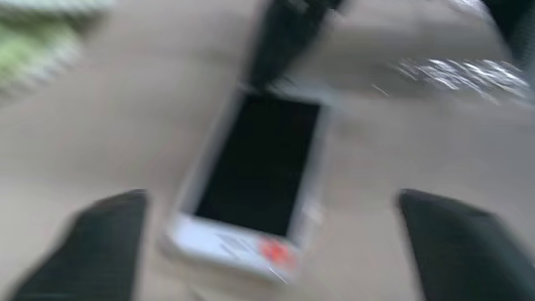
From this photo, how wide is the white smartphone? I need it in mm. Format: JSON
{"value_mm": 63}
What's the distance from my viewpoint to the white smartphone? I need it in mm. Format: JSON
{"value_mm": 185}
